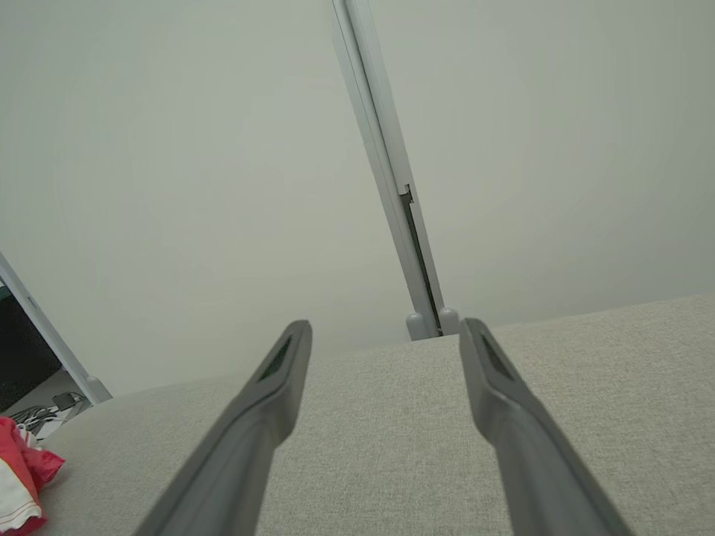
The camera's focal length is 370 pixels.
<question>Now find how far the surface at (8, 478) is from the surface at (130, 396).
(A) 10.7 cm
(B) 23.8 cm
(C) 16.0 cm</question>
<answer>B</answer>
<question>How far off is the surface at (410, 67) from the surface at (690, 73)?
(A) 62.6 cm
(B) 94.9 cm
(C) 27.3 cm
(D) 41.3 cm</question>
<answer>D</answer>
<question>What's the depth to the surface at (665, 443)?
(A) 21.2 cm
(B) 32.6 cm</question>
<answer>A</answer>
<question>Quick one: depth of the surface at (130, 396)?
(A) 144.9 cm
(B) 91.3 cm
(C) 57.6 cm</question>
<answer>C</answer>
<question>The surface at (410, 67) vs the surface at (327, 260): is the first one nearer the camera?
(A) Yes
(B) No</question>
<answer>A</answer>
